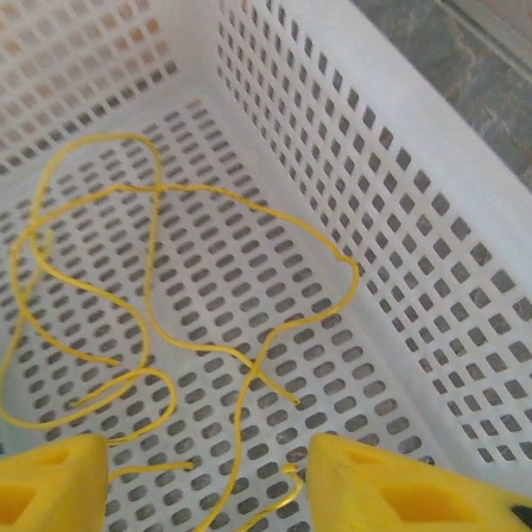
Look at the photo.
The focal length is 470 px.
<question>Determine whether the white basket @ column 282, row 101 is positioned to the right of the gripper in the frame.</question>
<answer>Yes.</answer>
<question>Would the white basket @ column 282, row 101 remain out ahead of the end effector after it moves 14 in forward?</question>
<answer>No.</answer>
